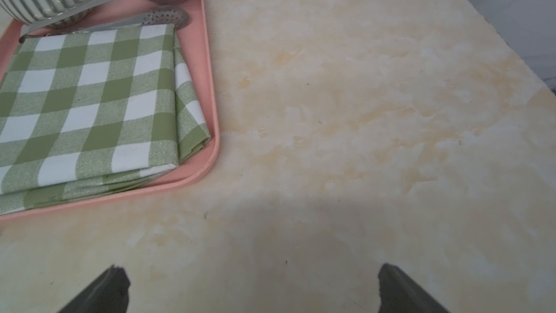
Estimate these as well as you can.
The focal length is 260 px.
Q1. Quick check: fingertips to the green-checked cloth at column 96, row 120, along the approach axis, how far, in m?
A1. 0.116 m

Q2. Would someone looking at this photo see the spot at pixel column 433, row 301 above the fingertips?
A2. no

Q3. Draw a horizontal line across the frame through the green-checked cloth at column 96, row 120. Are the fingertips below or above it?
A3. below

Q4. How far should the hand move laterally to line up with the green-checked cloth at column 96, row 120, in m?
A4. 0.122 m left

